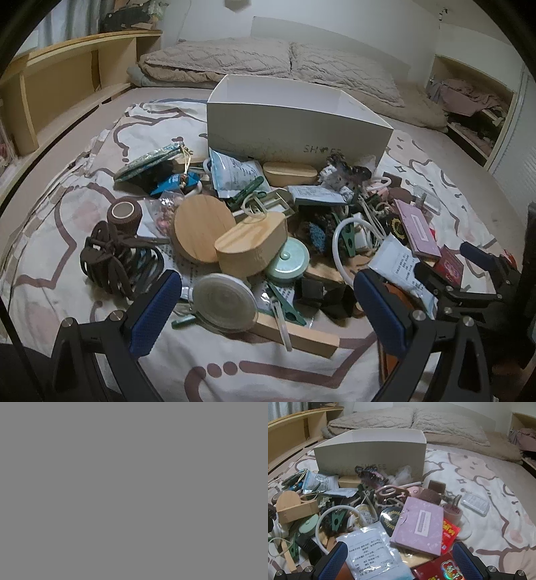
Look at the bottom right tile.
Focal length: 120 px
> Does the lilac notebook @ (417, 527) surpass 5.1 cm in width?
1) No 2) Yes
2
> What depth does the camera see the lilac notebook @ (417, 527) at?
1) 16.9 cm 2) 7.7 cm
1
